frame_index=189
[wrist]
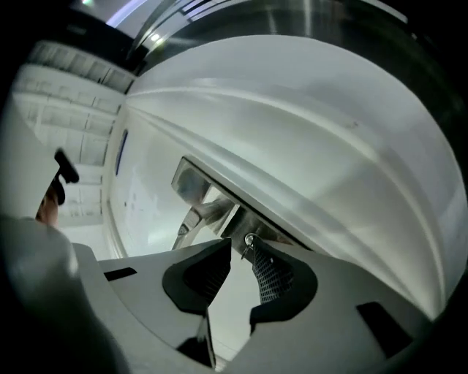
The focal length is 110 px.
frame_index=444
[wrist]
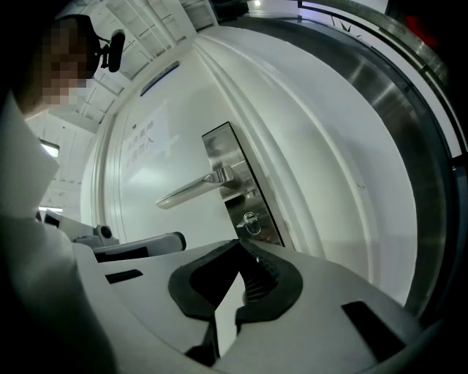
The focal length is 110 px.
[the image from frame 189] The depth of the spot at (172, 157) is 22.4 cm.
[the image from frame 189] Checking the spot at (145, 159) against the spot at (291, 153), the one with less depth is the spot at (291, 153).
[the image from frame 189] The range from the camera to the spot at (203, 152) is 14.6 cm.
